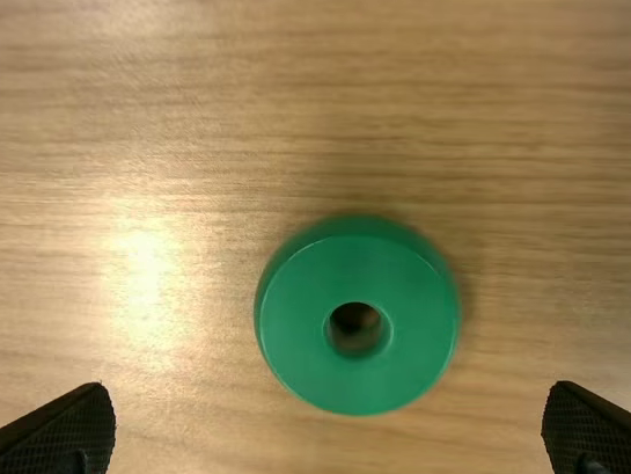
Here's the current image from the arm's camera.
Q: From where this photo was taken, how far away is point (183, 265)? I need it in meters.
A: ~0.142m.
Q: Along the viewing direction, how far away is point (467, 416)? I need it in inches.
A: ~5.7in.
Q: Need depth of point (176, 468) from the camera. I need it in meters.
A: ~0.160m.
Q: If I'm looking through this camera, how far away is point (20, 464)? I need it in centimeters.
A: ~6.9cm.
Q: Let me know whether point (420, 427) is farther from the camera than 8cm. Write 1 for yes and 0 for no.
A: 1
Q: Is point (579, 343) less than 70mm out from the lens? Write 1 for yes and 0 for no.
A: 0
